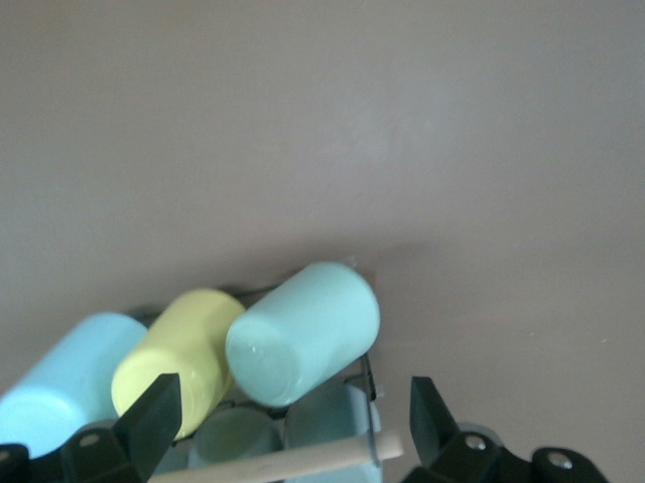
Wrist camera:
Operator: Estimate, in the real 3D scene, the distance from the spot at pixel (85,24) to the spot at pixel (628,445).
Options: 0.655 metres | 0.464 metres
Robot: 0.655 metres
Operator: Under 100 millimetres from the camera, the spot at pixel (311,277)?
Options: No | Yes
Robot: No
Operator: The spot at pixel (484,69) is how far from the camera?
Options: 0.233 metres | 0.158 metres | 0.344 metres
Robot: 0.344 metres
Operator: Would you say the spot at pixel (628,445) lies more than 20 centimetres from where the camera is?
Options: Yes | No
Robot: Yes
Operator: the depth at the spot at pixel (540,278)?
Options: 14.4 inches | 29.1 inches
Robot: 14.4 inches
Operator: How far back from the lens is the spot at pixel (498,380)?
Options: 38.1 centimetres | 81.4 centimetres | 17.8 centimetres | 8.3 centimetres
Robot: 38.1 centimetres
